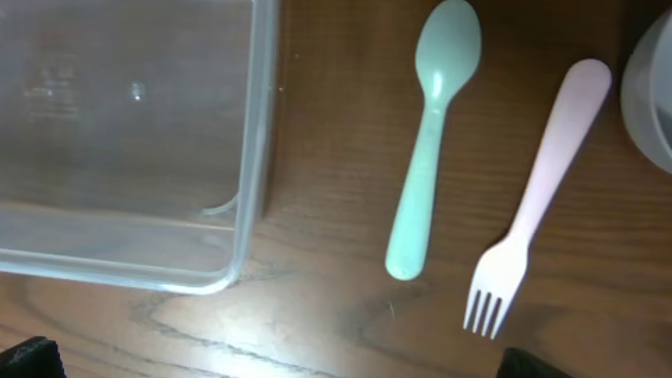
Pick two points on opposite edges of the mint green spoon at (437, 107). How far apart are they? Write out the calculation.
Actual size ≈ 15.8 cm
Opposite edges: (403, 279), (459, 0)
Size in pixels = √((459 − 403)² + (279 − 0)²) = 285 px
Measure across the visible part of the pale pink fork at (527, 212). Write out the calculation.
Actual size ≈ 16.1 cm
Opposite edges: (474, 331), (596, 60)
Size in pixels = √((596 − 474)² + (331 − 60)²) = 297 px
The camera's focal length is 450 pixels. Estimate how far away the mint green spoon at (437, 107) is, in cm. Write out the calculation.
Depth = focal length × actual size / size in pixels = 450 × 15.8 / 285 = 24.9 cm
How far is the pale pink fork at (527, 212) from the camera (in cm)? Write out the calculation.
Depth = focal length × actual size / size in pixels = 450 × 16.1 / 297 = 24.4 cm
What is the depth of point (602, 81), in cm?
23.5
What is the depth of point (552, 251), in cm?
25.6
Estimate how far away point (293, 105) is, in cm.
26.9
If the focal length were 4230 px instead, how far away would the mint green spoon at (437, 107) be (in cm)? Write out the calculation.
Depth = focal length × actual size / size in pixels = 4230 × 15.8 / 285 = 234.5 cm
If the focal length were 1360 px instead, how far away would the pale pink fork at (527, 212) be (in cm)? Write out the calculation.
Depth = focal length × actual size / size in pixels = 1360 × 16.1 / 297 = 73.7 cm
